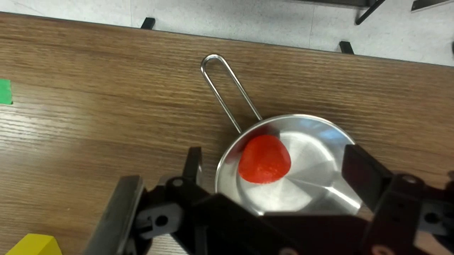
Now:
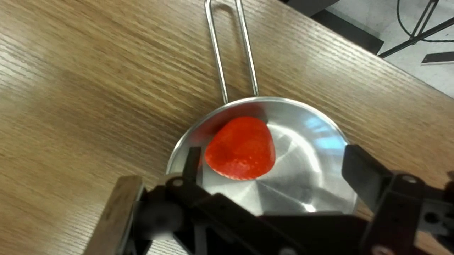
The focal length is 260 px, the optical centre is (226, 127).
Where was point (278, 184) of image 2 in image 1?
[303, 176]
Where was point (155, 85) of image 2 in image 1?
[186, 133]
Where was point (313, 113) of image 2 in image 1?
[308, 118]
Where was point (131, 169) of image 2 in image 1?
hidden
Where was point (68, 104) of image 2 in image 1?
[132, 166]
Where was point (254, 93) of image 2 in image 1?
[260, 114]
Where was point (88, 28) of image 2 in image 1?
[128, 111]
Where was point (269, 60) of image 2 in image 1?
[262, 87]
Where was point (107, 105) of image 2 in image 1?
[158, 158]
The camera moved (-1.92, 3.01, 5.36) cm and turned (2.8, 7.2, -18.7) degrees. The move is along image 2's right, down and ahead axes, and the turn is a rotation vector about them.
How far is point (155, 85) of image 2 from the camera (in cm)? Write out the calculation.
In image 1: (186, 133)
Lens distortion: small
Corrected for the turn = (186, 133) rotated by (-2.8, -7.2, 18.7) degrees = (150, 127)
Parallax in y = 127 − 85 = 42 px
Pixels from centre = 127 − 127 = 0 px
Depth = (focal length × move down − pixels from centre × move ahead) ÷ parallax = (260 × 3.01 − 0 × 5.36) ÷ 42 = (782.6 − 0) ÷ 42 = 782.6 ÷ 42 = 18.6 cm
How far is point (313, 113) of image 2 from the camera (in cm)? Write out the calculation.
In image 1: (308, 118)
Lens distortion: small
Corrected for the turn = (308, 118) rotated by (-2.8, -7.2, 18.7) degrees = (271, 151)
Parallax in x = 271 − 313 = -42 px
Pixels from centre = 271 − 226 = 45 px
Depth = (focal length × move right − pixels from centre × move ahead) ÷ parallax = (260 × (-1.92) − 45 × 5.36) ÷ (-42) = (-499.2 − 241.2) ÷ (-42) = -740.4 ÷ (-42) = 17.6 cm
